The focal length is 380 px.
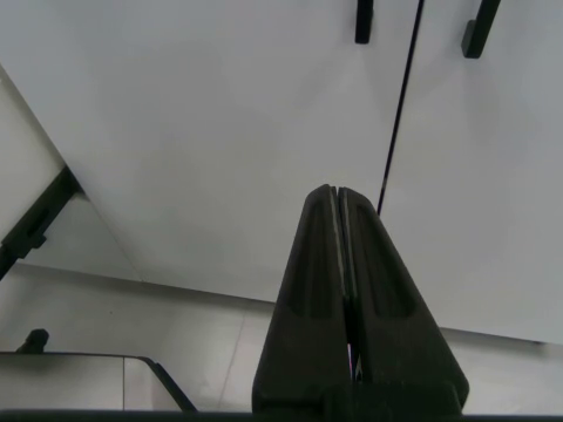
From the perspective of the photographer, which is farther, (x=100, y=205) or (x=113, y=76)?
(x=100, y=205)

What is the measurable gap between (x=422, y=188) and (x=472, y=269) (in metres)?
0.166

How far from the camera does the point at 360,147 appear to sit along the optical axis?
357mm

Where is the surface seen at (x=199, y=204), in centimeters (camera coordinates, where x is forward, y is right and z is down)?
(47.9, -9.9, -0.8)

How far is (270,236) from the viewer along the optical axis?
0.505 m

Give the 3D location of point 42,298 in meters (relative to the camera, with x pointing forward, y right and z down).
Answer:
(0.794, -0.475, 0.175)

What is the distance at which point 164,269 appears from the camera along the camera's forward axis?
25.18 inches

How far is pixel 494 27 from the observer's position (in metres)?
0.250

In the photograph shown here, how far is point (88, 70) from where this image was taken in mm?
351

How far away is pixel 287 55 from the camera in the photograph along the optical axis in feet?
0.985

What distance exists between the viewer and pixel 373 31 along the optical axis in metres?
0.271

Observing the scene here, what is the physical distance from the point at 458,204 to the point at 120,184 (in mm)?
392

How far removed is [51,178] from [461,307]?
23.14 inches

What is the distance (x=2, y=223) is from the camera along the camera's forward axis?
44.6 cm

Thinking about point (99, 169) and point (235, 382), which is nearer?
point (99, 169)

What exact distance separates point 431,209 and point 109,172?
0.371 m

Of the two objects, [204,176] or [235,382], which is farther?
[235,382]
